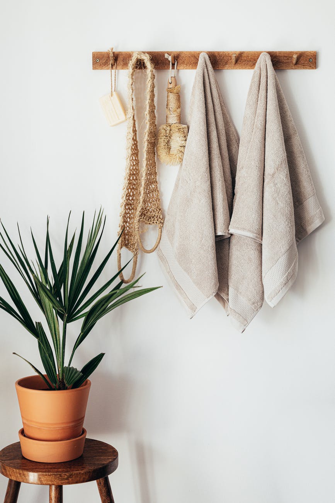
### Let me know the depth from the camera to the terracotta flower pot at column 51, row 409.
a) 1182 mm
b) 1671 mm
b

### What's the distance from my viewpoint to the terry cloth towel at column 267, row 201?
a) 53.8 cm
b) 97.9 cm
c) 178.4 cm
c

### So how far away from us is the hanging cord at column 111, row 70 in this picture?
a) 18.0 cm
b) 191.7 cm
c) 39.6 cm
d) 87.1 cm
b

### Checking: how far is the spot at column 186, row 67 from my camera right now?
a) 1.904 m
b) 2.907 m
a

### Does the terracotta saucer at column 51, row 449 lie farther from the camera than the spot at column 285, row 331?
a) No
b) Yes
a

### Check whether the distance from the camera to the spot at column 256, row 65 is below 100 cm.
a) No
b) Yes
a

